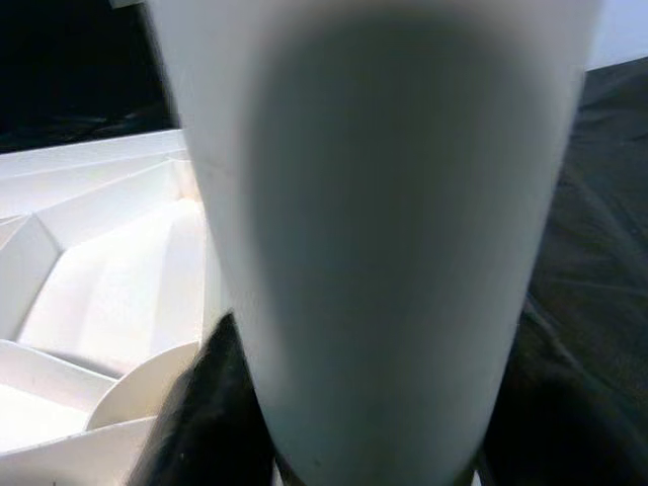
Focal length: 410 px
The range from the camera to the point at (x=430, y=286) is 5 cm.
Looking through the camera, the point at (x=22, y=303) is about 24 cm away.
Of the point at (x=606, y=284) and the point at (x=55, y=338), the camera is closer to the point at (x=55, y=338).
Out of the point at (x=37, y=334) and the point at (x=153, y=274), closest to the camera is the point at (x=37, y=334).
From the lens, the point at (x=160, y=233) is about 31 cm away.
